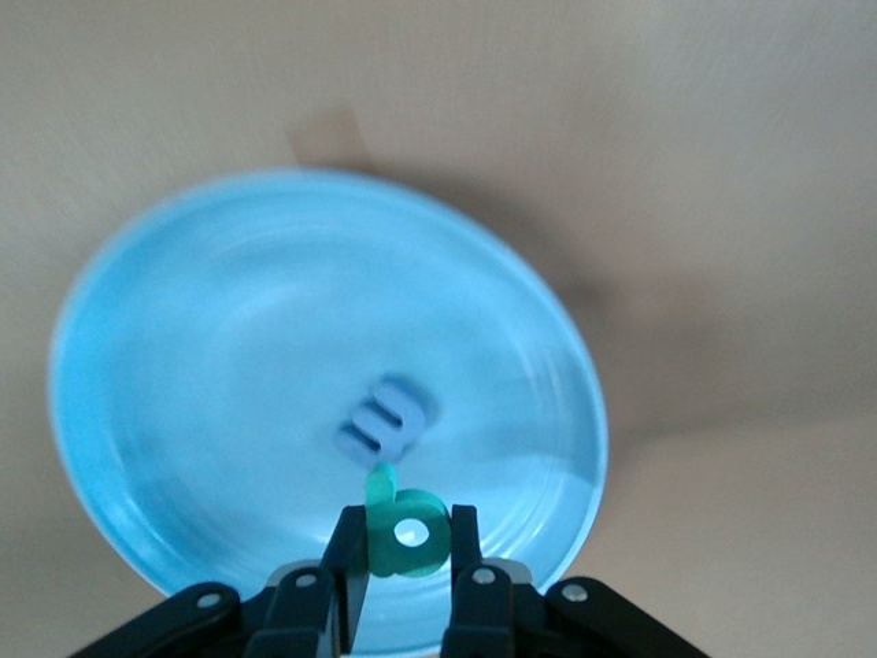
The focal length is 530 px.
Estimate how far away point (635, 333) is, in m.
0.19
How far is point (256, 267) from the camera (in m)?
0.18
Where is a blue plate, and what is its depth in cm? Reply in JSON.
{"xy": [207, 343], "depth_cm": 19.5}
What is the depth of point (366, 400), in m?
0.20
